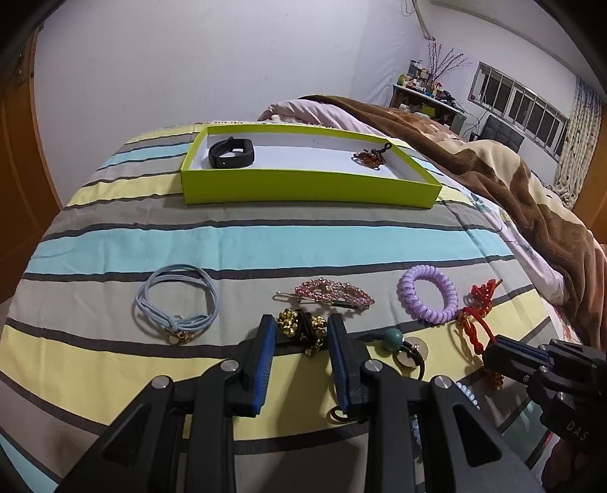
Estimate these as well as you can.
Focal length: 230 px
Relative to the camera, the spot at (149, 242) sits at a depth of 15 cm.
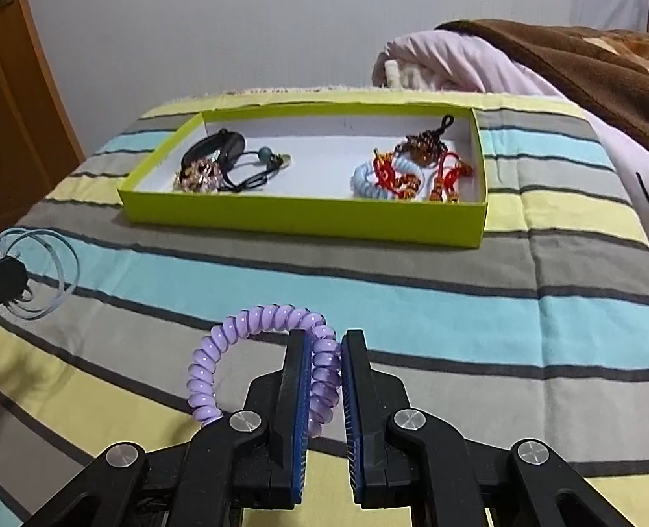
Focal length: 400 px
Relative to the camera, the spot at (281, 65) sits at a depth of 126 cm.
